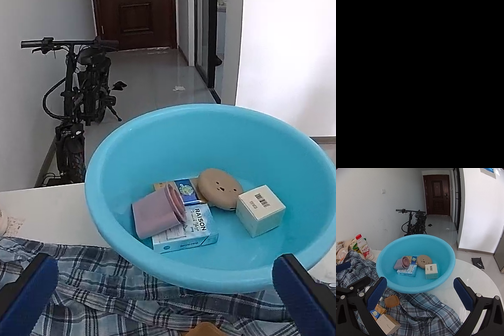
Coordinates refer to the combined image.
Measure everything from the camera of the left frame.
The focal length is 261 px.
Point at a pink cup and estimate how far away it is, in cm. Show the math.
Location: (154, 218)
Opposite edges: (133, 219), (182, 200)
Size in pixels = sqrt((182 - 133)^2 + (219 - 200)^2) = 53 px
Physical size: about 6.9 cm
Depth = focal length * physical size / size in pixels = 261 * 6.9 / 53 = 34.0 cm
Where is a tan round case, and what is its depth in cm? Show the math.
Location: (219, 188)
Opposite edges: (200, 173), (236, 204)
Size in pixels = sqrt((236 - 200)^2 + (204 - 173)^2) = 48 px
Physical size: about 7.2 cm
Depth = focal length * physical size / size in pixels = 261 * 7.2 / 48 = 39.1 cm
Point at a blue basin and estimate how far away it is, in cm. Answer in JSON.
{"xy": [123, 148], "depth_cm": 34.5}
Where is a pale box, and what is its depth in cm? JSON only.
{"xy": [261, 209], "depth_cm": 32.9}
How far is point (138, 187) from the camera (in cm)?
37.4
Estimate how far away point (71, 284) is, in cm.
28.5
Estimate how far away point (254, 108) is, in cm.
153.8
